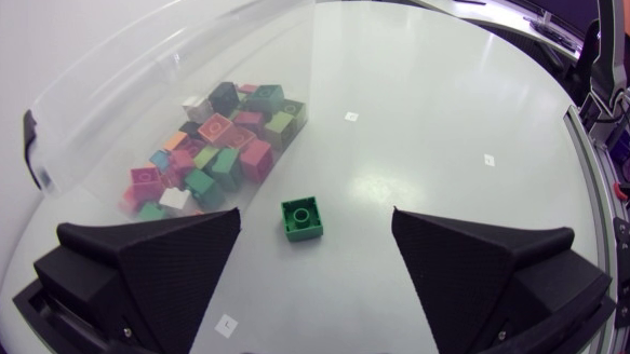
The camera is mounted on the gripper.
is point <485, 212> nearer to camera compared to point <196, 133>
No.
How far away does point <200, 79> sit from the point where this was shot? Report lengths in inches.
Approx. 4.3 inches.
Point <441, 209> is it farther from camera than point <349, 287>?
Yes.
How far away from the viewer does point <155, 76> sit? Report lengths in inches.
Approx. 3.0 inches.
Distance from camera to point <193, 186>: does it exceed 9 inches?
No.
how far is point <200, 79> from point <349, 287> in real life
Report lengths in inches.
Approx. 7.3 inches.
